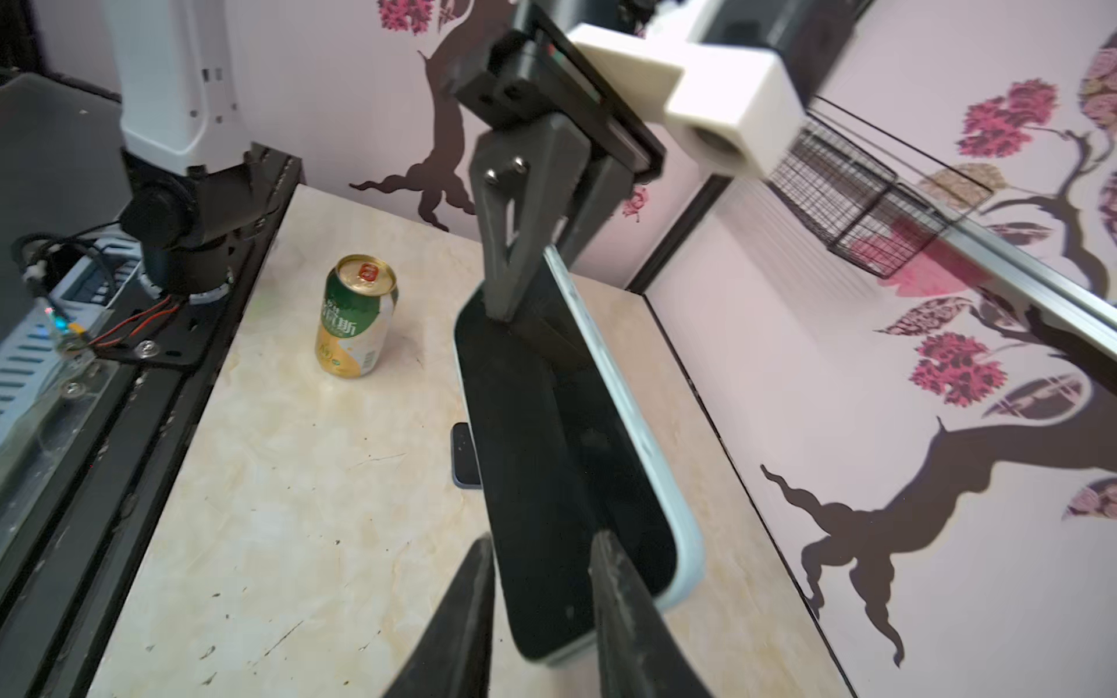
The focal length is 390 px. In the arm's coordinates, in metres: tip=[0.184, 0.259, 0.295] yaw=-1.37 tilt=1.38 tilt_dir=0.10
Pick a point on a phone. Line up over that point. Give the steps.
Phone: pixel (576, 473)
Going straight down, the gripper lands: below the picture
Gap right in the picture ≈ 0.018 m
Gap up in the picture ≈ 0.030 m
Picture right, in the arm's axes = (cos(yaw), sin(yaw)) = (cos(-1.37), sin(-1.37)) = (0.199, -0.980)
Picture up, in the arm's axes = (-sin(yaw), cos(yaw)) = (0.980, 0.199)
Move = gap right * picture right + gap up * picture up = 0.018 * (0.199, -0.980) + 0.030 * (0.980, 0.199) = (0.033, -0.012) m
New position = tip + move = (0.184, 0.259) + (0.033, -0.012) = (0.217, 0.247) m
Length of the move = sqrt(0.033^2 + (-0.012)^2) = 0.035 m
Already lined up (within 0.02 m)? 0.035 >= 0.02, so no
